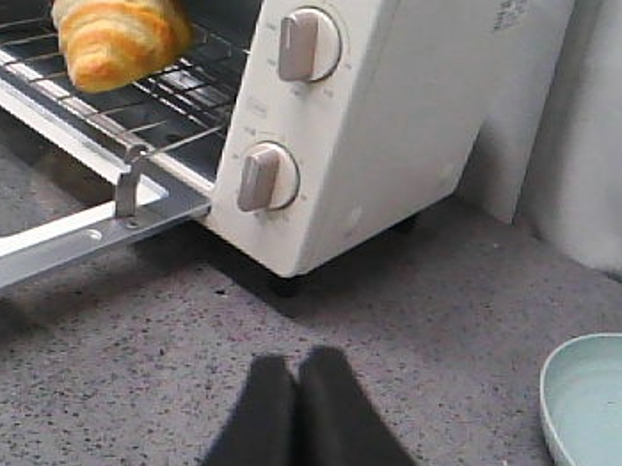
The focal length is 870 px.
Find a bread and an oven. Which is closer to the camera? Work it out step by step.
Bread: at (119, 20), depth ≈ 50.0 cm
Oven: at (375, 61), depth ≈ 42.1 cm
Depths: 42.1 < 50.0
Closer: oven
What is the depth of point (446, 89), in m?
0.513
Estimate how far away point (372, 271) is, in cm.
55.7
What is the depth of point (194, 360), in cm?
43.1
